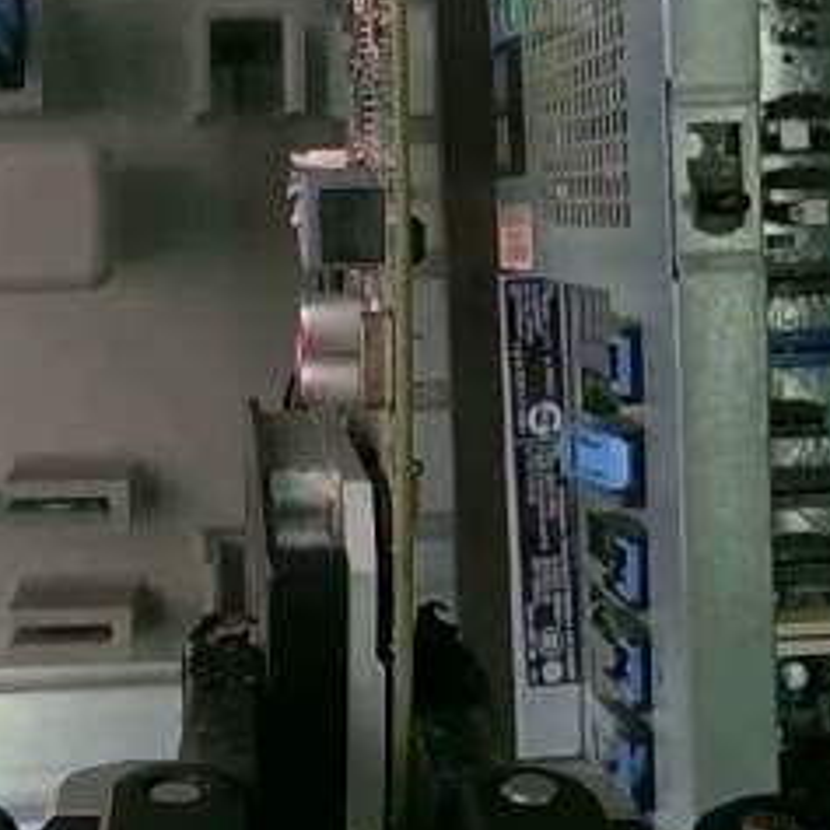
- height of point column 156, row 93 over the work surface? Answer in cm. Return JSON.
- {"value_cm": 0.0}
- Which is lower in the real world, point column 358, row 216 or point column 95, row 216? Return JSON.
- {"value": "point column 95, row 216"}
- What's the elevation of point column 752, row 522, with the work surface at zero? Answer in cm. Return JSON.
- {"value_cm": 16.4}
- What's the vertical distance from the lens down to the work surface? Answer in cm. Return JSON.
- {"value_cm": 41.0}
